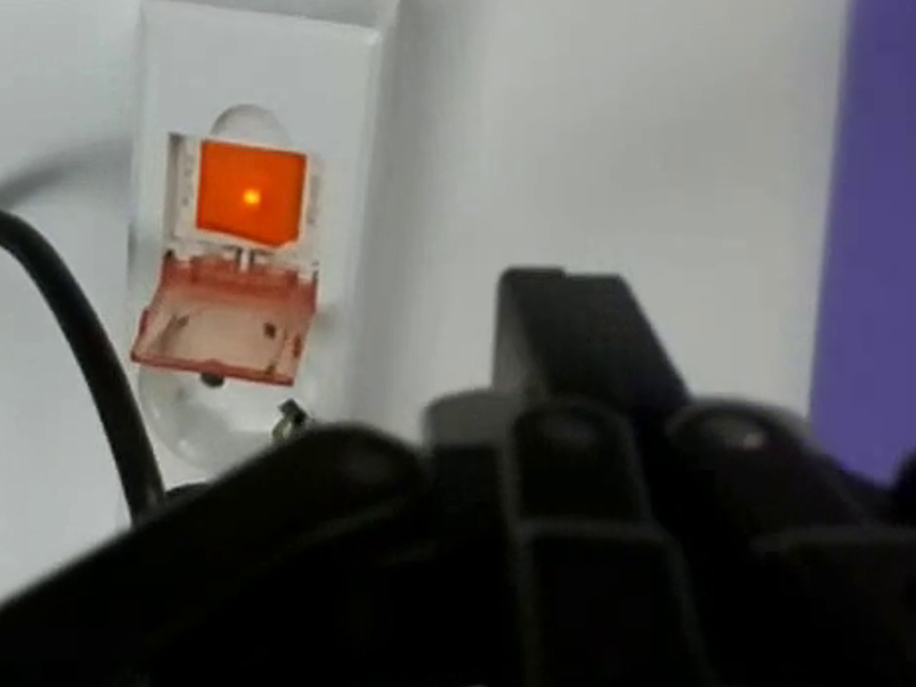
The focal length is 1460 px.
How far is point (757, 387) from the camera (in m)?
0.336
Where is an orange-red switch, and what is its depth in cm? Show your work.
Location: (251, 194)
Edges: (195, 185), (303, 203)
Span in the image = sqrt((303 - 195)**2 + (203 - 185)**2) = 109 px
Real span ~ 2.2 cm
Depth = focal length * real span / span in the image = 1460 * 2.2 / 109 = 29.5 cm
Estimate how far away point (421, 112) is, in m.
0.322
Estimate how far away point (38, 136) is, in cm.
33.6
